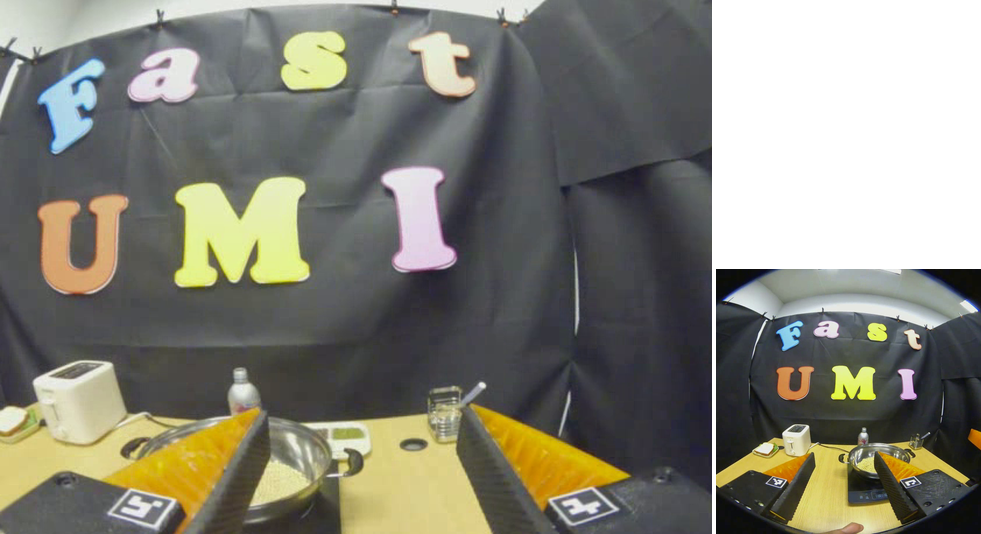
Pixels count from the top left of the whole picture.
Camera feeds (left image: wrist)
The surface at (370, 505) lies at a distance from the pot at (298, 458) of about 13.6 centimetres.
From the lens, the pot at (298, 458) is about 48.2 centimetres away.
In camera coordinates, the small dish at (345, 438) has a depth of 67.8 centimetres.
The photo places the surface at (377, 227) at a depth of 95.5 centimetres.
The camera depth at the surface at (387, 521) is 39.7 centimetres.
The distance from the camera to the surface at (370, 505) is 44.3 centimetres.
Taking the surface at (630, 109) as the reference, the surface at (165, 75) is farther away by 32.1 centimetres.
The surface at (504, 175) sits 96.7 centimetres from the camera.
